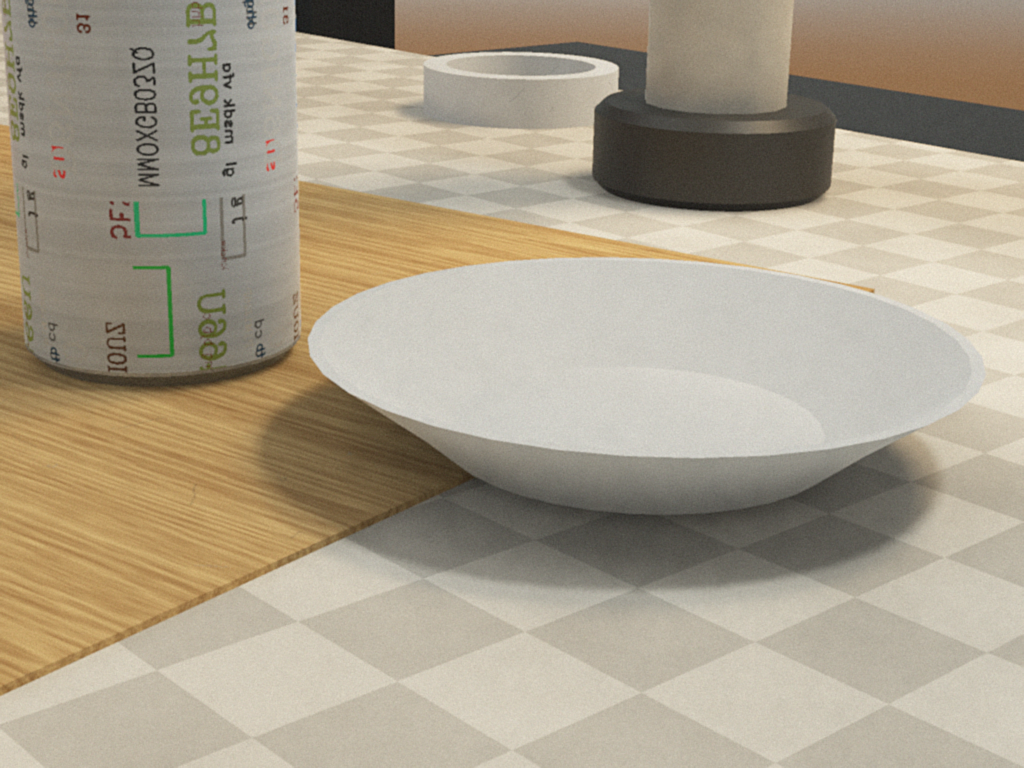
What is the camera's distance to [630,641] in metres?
0.310

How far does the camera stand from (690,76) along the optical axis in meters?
0.658

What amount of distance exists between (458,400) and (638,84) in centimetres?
543.8

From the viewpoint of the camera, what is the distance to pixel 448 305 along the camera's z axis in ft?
1.462

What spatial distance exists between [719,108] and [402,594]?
377mm

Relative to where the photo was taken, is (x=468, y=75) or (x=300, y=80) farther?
(x=300, y=80)

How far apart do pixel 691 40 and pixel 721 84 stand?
0.020m

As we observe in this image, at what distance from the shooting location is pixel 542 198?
2.203 feet

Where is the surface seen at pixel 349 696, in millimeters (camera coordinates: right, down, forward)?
(-28, 53, 289)

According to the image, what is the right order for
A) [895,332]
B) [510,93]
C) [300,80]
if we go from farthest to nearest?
[300,80] → [510,93] → [895,332]

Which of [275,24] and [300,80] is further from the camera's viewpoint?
[300,80]

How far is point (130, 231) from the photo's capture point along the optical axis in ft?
1.373

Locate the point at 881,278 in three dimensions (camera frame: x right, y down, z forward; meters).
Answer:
(0.123, -0.035, 0.564)

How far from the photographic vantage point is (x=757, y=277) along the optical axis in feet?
1.510

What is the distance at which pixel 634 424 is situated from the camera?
15.93 inches

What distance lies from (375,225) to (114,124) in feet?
0.683

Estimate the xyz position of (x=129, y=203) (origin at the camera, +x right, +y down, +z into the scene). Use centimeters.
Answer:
(-9.4, -4.4, 41.6)

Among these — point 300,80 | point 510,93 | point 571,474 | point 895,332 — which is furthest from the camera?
point 300,80

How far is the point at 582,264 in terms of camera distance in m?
0.468

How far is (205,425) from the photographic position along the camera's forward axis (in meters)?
0.409

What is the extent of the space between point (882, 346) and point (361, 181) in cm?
32.1

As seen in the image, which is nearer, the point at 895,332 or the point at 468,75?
the point at 895,332

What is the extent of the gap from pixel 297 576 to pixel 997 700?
13.3 centimetres
